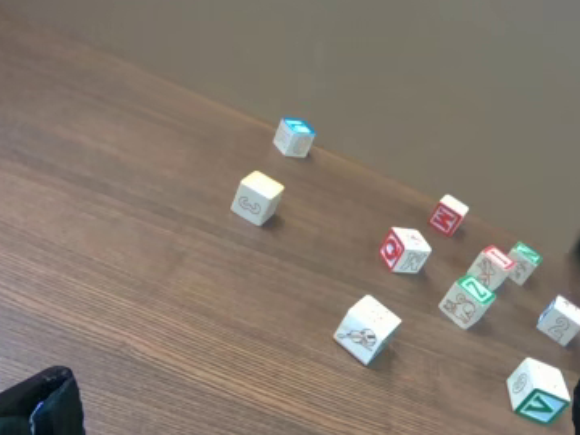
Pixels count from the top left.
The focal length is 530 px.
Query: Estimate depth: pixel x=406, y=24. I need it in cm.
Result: Roughly 53.8 centimetres from the viewpoint.
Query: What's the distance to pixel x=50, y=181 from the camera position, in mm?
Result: 391 millimetres.
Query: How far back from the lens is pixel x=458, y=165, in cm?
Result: About 59.9 centimetres from the camera.
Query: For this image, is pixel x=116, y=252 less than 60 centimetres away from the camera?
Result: yes
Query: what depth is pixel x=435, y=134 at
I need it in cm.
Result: Maybe 58.8 centimetres.
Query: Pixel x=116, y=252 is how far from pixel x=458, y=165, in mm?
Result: Close to 404 millimetres.
